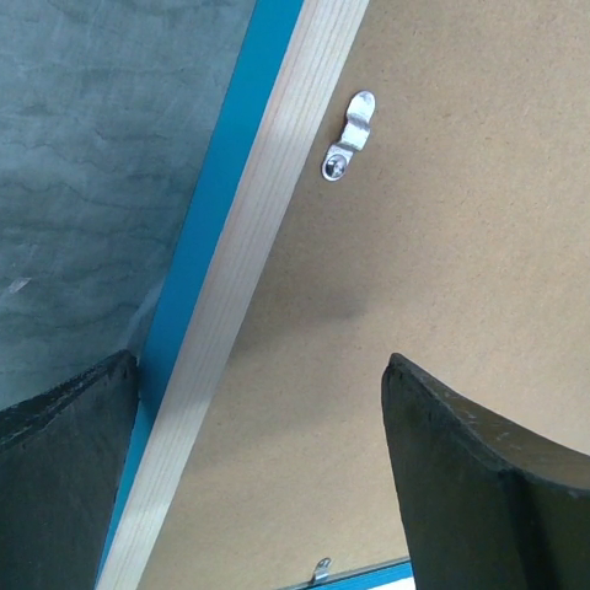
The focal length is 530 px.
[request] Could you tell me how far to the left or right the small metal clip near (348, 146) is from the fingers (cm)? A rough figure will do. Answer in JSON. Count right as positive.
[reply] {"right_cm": 2}
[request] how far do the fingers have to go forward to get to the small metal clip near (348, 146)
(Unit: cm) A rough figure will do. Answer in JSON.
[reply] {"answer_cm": 4}
